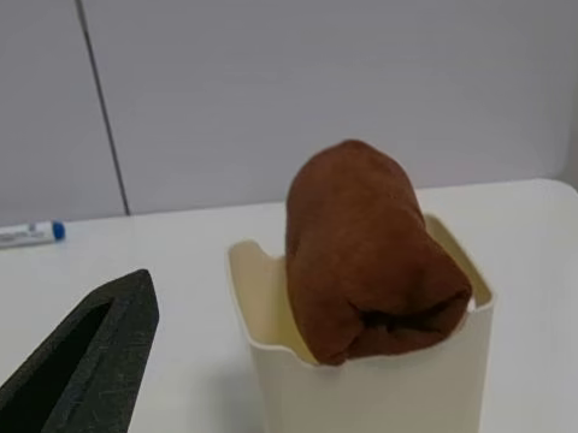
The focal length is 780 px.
A grasp on the towel roll @ (366, 253) requires a jaw opening of about 7.0 centimeters.
Along the camera's viewing axis, the white box @ (379, 421) is 37.9 centimeters out.
The depth at the towel roll @ (366, 253) is 33.0 centimeters.
